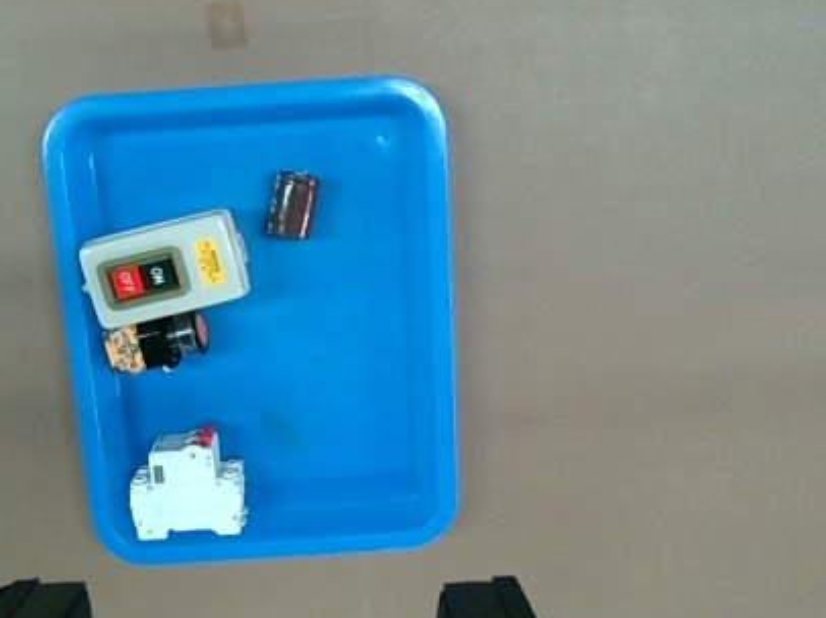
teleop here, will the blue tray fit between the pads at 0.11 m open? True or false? false
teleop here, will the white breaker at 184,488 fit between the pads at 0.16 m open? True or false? true
